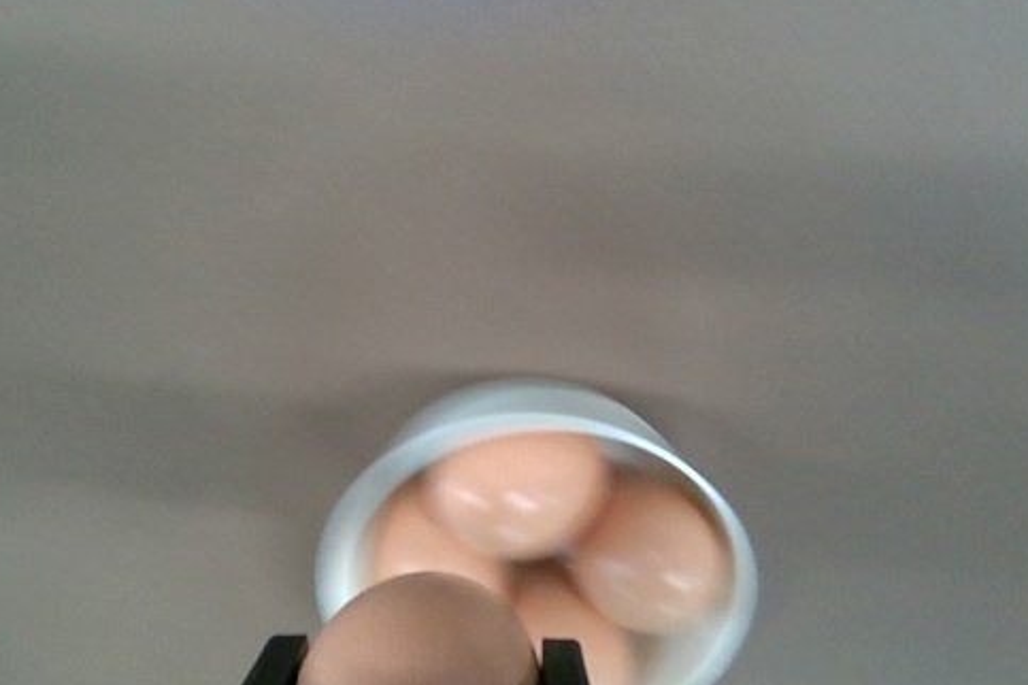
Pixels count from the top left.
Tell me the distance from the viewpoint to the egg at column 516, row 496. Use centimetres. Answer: It's roughly 21.3 centimetres from the lens.
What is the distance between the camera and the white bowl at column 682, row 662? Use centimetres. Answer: That's 24.4 centimetres.
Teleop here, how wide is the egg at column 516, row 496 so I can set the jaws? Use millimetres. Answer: 34 millimetres or so.
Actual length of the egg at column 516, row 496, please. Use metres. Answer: I'd guess 0.050 metres.
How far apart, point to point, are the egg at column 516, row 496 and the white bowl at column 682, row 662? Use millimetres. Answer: 80 millimetres or so.
